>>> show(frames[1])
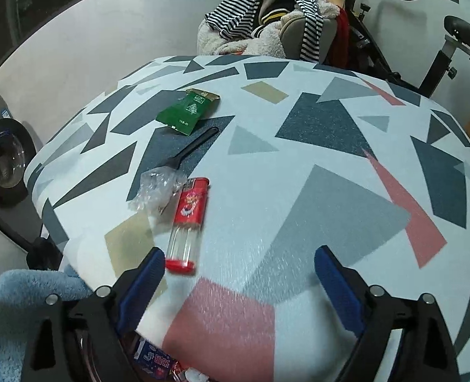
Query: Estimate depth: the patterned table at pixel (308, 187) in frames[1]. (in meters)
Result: 0.173 m or so.
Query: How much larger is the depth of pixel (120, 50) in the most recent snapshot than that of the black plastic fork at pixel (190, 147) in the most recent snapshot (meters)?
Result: 0.551 m farther.
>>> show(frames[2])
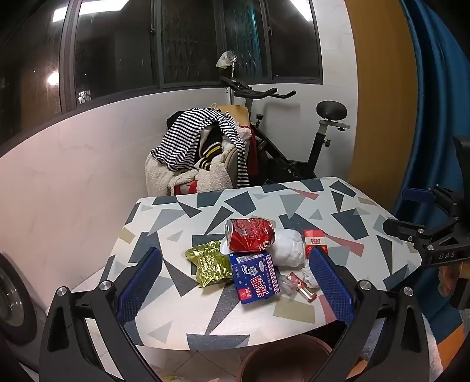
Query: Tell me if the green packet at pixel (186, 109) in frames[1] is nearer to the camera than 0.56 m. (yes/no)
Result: yes
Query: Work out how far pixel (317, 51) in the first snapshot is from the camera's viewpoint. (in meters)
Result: It's 0.558 m away.
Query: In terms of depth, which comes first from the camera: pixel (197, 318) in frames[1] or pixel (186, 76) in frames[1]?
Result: Pixel (197, 318) in frames[1] is nearer the lens.
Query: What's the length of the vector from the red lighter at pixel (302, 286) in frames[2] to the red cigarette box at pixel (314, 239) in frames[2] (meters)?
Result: Roughly 0.142 m.
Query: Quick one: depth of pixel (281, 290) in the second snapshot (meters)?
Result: 0.342 m from the camera.
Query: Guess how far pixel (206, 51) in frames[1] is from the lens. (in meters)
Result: It's 0.790 m away.
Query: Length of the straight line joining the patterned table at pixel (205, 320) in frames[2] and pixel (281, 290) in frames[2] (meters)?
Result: Roughly 0.170 m in a straight line.
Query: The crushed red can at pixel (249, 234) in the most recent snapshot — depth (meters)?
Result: Looks like 0.359 m.
